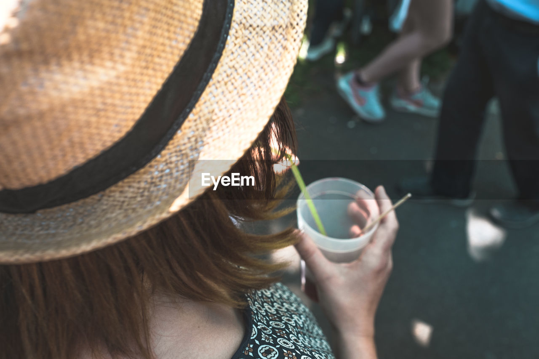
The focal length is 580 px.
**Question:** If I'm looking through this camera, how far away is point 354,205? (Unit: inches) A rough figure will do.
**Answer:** ~26 in.

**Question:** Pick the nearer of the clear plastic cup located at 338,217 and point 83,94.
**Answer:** Point 83,94.

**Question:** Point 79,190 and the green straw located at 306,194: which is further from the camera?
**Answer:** The green straw located at 306,194.

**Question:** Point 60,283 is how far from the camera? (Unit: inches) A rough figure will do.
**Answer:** ~17 in.

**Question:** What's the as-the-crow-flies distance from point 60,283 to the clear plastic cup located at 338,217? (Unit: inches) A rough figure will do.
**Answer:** ~14 in.

